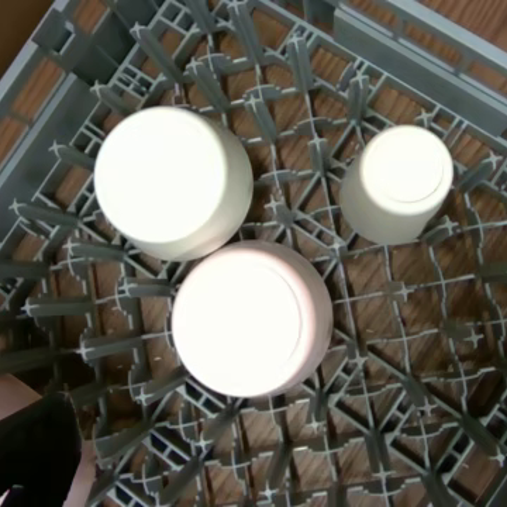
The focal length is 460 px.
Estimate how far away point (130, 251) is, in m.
0.401
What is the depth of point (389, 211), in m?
0.282
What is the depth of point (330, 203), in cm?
38.2
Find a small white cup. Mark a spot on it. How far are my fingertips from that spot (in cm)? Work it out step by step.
Where the fingertips would meet: at (293, 419), depth ~ 9.5 cm
Small white cup: at (175, 182), depth ~ 31.8 cm
Forward = object depth - fingertip depth = 31.8 - 9.5 = 22.3 cm
Right of the fingertips ~ -8.3 cm
Down from the fingertips ~ -8.3 cm
Total distance = sqrt(forward**2 + right**2 + down**2) = sqrt(22.3**2 + (-8.3)**2 + (-8.3)**2) = 25.2 cm
